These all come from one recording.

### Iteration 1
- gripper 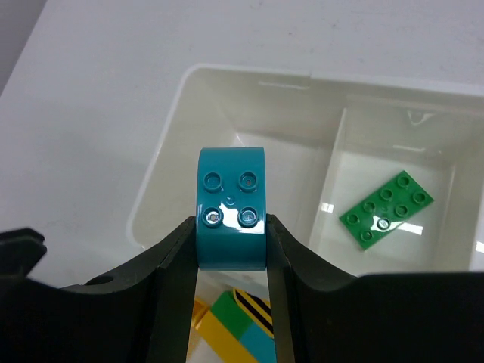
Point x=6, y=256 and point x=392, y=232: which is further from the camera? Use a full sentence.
Between point x=392, y=232 and point x=6, y=256, the one that lies farther from the camera is point x=392, y=232.
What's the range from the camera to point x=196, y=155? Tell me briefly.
The camera sees point x=196, y=155 at a depth of 9.9 inches.
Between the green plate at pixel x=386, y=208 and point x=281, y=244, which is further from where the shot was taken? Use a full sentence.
Comparing point x=281, y=244 with the green plate at pixel x=386, y=208, the object at greater depth is the green plate at pixel x=386, y=208.

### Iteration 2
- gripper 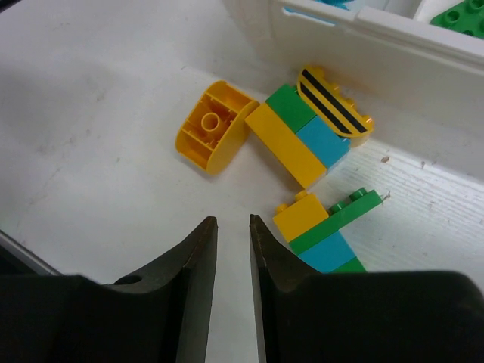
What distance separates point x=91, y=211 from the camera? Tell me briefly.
Point x=91, y=211 is at a depth of 10.6 inches.
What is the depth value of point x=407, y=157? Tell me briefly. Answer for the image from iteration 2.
The distance between the lens and point x=407, y=157 is 8.3 inches.
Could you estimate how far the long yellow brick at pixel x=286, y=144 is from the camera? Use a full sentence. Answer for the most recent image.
The long yellow brick at pixel x=286, y=144 has a depth from the camera of 7.9 inches.

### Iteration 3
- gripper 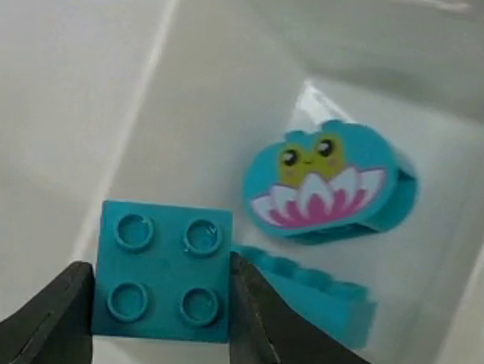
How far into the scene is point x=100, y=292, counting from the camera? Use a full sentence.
The estimated depth of point x=100, y=292 from the camera is 5.3 inches.

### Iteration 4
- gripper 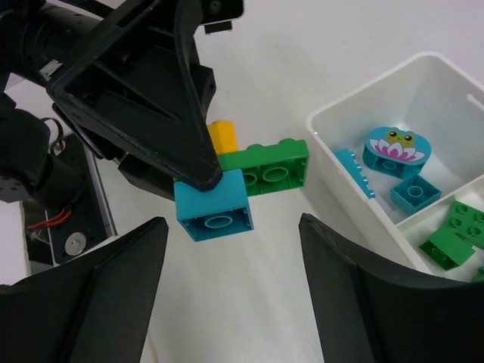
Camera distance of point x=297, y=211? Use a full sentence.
As far as I can tell, point x=297, y=211 is 13.2 inches from the camera.
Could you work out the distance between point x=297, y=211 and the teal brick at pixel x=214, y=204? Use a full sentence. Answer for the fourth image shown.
Between point x=297, y=211 and the teal brick at pixel x=214, y=204, the distance is 8.6 inches.
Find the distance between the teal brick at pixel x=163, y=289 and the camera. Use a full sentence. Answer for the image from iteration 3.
Looking through the camera, the teal brick at pixel x=163, y=289 is about 5.4 inches away.
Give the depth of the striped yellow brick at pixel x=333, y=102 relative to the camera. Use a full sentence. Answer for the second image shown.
The camera's distance to the striped yellow brick at pixel x=333, y=102 comes out to 7.7 inches.
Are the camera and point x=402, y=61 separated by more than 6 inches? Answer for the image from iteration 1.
Yes.
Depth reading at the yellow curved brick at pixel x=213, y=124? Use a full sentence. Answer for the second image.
The yellow curved brick at pixel x=213, y=124 has a depth from the camera of 8.4 inches.
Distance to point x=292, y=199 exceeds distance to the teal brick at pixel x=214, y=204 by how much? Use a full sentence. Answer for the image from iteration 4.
Point x=292, y=199 is farther from the camera than the teal brick at pixel x=214, y=204 by 8.4 inches.
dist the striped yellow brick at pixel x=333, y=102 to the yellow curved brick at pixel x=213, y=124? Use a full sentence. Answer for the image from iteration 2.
The actual distance between the striped yellow brick at pixel x=333, y=102 and the yellow curved brick at pixel x=213, y=124 is close to 3.3 inches.
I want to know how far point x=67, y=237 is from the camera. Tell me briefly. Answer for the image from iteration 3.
The distance from the camera to point x=67, y=237 is 13.4 inches.
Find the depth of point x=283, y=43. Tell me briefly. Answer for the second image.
The depth of point x=283, y=43 is 7.8 inches.
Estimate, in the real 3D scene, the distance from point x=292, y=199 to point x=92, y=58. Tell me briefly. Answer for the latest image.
The 3D distance between point x=292, y=199 and point x=92, y=58 comes to 9.9 inches.
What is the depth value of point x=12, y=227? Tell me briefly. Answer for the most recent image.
Point x=12, y=227 is at a depth of 16.5 inches.
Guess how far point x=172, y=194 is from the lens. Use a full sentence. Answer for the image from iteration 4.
Seen from the camera, point x=172, y=194 lies at a depth of 6.8 inches.
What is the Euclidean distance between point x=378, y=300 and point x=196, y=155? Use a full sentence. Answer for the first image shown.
Measured point to point, point x=378, y=300 and point x=196, y=155 are 9.0 inches apart.
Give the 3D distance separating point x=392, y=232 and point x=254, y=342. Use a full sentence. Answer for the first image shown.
A string stretched from point x=392, y=232 to point x=254, y=342 would measure 5.4 inches.
